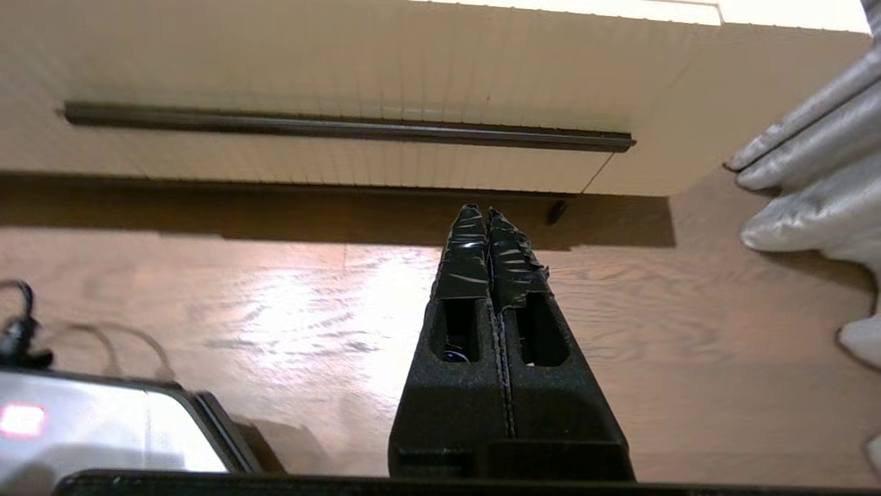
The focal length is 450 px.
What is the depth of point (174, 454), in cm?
37.7
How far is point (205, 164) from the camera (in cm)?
55.2
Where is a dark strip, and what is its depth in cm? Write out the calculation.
Position in the image: (344, 129)
Opposite edges: (61, 113), (633, 143)
Apparent size = sqrt((633 - 61)**2 + (143 - 113)**2) = 573 px
Physical size ~ 59.3 cm
Distance from the camera = focal length * physical size / apparent size = 450 * 59.3 / 573 = 46.6 cm
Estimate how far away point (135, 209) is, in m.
0.710
